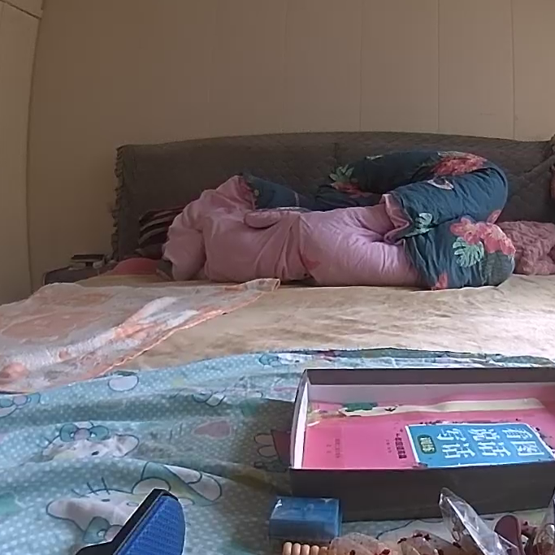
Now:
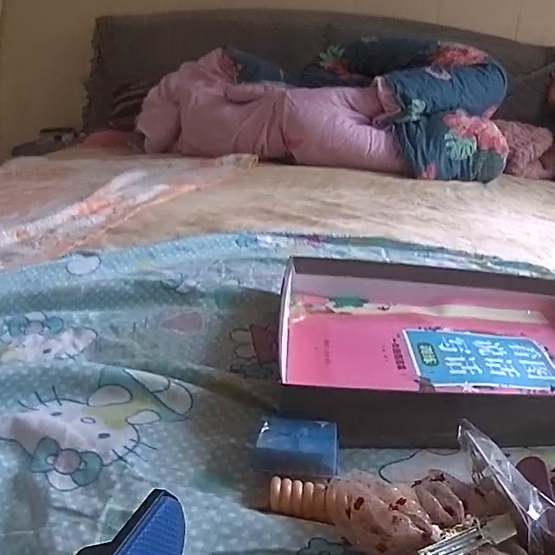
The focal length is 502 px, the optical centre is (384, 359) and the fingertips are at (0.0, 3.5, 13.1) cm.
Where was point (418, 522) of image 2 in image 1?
out of view
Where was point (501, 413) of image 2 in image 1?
[485, 482]
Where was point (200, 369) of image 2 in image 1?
[227, 465]
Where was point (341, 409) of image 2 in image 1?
[343, 487]
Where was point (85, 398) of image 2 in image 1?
[130, 488]
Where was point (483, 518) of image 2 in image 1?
out of view
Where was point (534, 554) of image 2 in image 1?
out of view
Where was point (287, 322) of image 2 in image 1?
[303, 425]
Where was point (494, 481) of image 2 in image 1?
[466, 533]
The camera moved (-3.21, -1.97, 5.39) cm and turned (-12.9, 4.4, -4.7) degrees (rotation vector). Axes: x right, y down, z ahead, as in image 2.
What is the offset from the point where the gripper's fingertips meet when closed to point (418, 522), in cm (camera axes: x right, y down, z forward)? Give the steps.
Match in image 1: out of view, so can't triangulate
Depth by eye ≈ 20.1 cm
Right of the camera ≈ 1.4 cm
Down from the camera ≈ 6.8 cm
From the fingertips = (right, down, depth) − fingertips = (1.4, 6.8, 20.1) − (0.0, 3.5, 13.1) = (1.4, 3.3, 7.0) cm
Would the fingertips close on that exact spot? no
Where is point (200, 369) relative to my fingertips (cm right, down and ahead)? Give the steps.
Match in image 1: (227, 465)
Lens distortion: too large to triangulate
Depth by eye ≈ 31.2 cm
Right of the camera ≈ -12.0 cm
Down from the camera ≈ 0.6 cm
From the fingertips = (right, down, depth) − fingertips = (-12.0, 0.6, 31.2) − (0.0, 3.5, 13.1) = (-12.0, -2.9, 18.1) cm
Would the fingertips close on that exact spot? no
